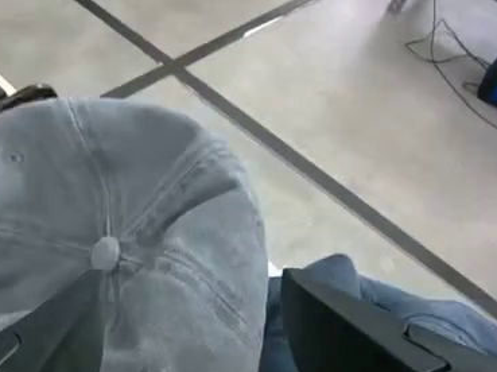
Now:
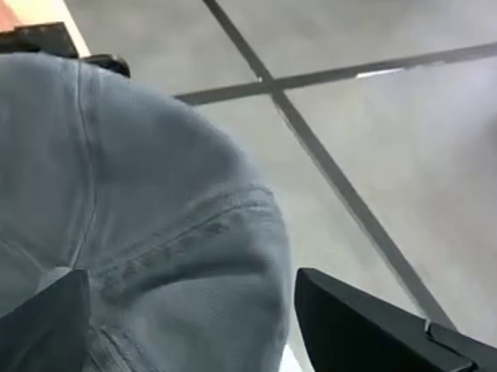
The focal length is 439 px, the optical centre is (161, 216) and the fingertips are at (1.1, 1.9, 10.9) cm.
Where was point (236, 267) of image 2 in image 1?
[220, 190]
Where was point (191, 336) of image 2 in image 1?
[211, 237]
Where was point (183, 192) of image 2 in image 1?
[168, 157]
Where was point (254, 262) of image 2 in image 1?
[230, 184]
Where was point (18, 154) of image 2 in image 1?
[42, 176]
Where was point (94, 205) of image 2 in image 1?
[109, 192]
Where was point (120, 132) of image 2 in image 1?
[112, 135]
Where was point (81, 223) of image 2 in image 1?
[104, 207]
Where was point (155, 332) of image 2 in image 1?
[189, 242]
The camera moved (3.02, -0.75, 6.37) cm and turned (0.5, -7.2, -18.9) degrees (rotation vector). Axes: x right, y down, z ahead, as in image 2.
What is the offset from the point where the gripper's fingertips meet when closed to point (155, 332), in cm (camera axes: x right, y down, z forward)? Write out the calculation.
In image 1: (189, 242)
Lens distortion: small
Without the rotation = (189, 242) rotated by (-0.5, 7.2, 18.9) degrees = (233, 263)
Parallax in x = 233 - 155 = 78 px
Pixels from centre = 233 - 161 = 72 px
Depth = (focal length * move right - pixels from centre * move ahead) / parallax = (439 * 3.02 - 72 * 6.37) / 78 = (1325.78 - 458.64) / 78 = 867.14 / 78 = 11.1 cm
Right of the camera = (x - centre x) * depth / focal length = (155 - 161) * 11.1 / 439 = -0.2 cm
Down from the camera = (y - centre y) * depth / focal length = (332 - 216) * 11.1 / 439 = 2.9 cm
Offset = (right, down, depth) - fingertips = (-0.2, 2.9, 11.1) - (1.1, 1.9, 10.9) = (-1.3, 1.0, 0.2) cm
If I closed now, would that point be between the fingertips? maybe
